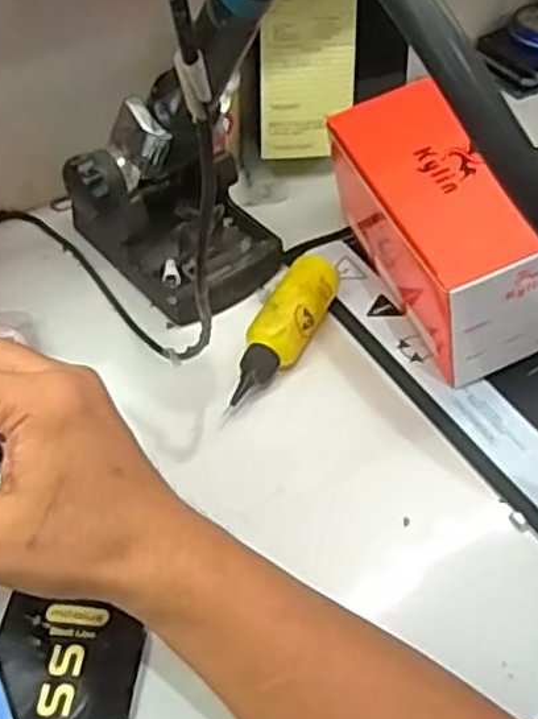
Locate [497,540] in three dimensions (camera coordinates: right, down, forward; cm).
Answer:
(12.5, 9.9, 43.5)

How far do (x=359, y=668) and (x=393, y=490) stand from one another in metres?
0.162

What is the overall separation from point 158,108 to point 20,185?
181 mm

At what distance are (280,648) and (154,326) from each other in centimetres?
27.2

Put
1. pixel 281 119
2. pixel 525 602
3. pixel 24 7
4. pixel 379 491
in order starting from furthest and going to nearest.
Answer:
pixel 281 119
pixel 24 7
pixel 379 491
pixel 525 602

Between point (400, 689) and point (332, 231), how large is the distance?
1.204 ft

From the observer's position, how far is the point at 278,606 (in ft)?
1.043

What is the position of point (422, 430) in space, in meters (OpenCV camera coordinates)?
(0.094, 0.043, 0.484)

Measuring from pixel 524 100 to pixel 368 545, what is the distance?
493 millimetres

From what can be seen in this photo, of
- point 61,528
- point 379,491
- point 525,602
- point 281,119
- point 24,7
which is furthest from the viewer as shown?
point 281,119

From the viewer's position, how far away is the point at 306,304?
50.5 centimetres

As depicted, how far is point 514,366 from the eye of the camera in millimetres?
513

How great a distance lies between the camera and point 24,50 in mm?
553

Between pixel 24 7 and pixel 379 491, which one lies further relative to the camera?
pixel 24 7

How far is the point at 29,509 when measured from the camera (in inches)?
11.69

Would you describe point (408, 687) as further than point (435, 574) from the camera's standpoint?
No

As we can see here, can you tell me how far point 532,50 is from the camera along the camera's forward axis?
0.731 m

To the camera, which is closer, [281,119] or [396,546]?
[396,546]

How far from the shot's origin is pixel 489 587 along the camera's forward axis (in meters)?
0.419

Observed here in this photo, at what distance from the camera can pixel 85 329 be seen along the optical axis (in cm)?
52.6

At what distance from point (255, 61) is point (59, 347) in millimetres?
258

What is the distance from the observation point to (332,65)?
1.983 ft

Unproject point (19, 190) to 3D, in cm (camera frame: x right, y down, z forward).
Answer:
(-18.9, -12.8, 59.9)
